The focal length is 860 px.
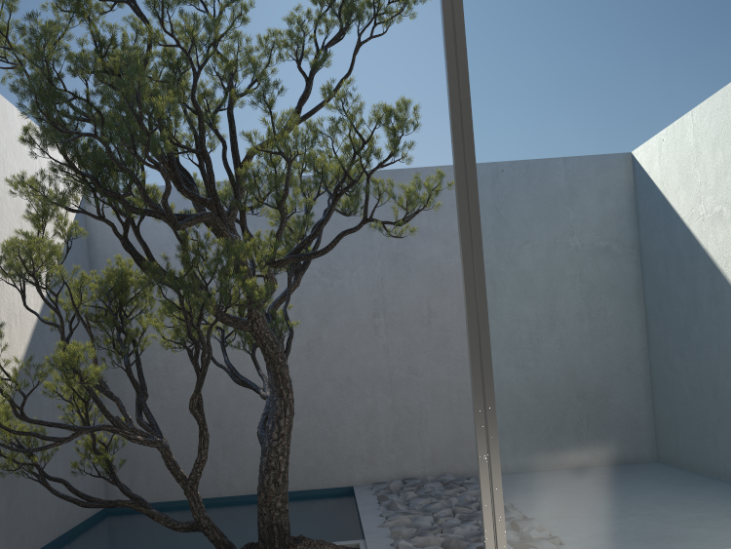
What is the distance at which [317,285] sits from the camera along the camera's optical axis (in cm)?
759

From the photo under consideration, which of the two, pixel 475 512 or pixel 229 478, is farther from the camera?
pixel 229 478

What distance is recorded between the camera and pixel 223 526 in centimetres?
617

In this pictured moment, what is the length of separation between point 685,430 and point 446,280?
234 inches

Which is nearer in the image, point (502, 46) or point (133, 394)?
point (502, 46)

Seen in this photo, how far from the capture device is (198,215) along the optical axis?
4.11 meters

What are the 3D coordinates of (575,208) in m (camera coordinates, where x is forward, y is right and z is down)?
(1.75, 0.42, -0.13)

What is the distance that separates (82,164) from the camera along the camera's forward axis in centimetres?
395

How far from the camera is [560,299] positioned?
1.73m

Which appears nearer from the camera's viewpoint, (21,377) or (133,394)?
(21,377)

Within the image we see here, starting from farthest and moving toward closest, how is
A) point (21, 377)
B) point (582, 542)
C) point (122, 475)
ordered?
point (122, 475) → point (21, 377) → point (582, 542)

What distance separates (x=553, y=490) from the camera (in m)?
1.68

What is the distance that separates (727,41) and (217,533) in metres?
3.57

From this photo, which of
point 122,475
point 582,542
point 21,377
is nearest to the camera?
point 582,542

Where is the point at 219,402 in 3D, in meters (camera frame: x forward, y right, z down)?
(7.44, -1.27, 1.11)

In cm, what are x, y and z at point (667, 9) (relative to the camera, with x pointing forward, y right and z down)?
(180, 61, -53)

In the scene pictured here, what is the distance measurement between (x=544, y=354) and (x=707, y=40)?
0.72 metres

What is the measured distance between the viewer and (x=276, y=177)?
3.74m

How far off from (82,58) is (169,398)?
4.36 meters

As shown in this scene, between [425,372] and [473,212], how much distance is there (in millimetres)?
5916

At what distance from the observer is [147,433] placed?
446cm

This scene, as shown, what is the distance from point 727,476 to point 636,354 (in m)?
0.30

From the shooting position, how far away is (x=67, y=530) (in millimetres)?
6167
